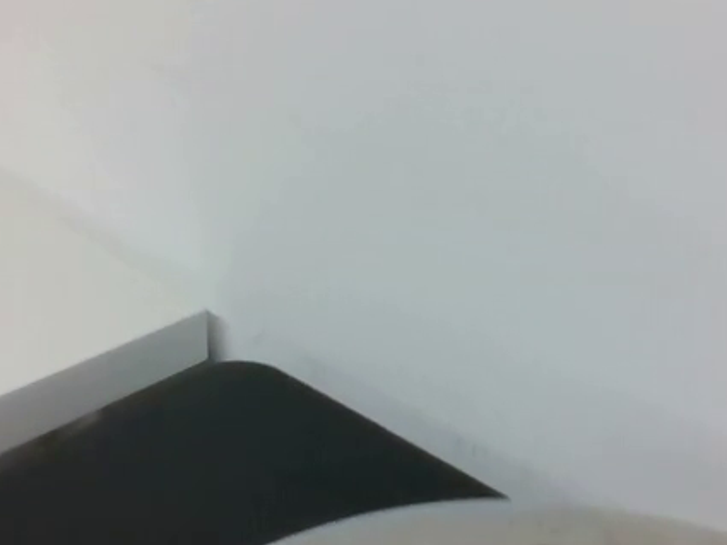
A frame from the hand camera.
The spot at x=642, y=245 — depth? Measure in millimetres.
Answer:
Roughly 385mm from the viewpoint.
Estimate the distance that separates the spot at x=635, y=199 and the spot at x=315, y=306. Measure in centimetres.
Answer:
Roughly 19cm.
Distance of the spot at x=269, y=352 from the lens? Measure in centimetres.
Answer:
It's 57cm away.
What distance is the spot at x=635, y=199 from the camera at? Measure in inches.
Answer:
Roughly 15in from the viewpoint.
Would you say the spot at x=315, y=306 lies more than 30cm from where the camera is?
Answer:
Yes
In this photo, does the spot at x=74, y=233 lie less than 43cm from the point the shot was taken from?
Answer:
No
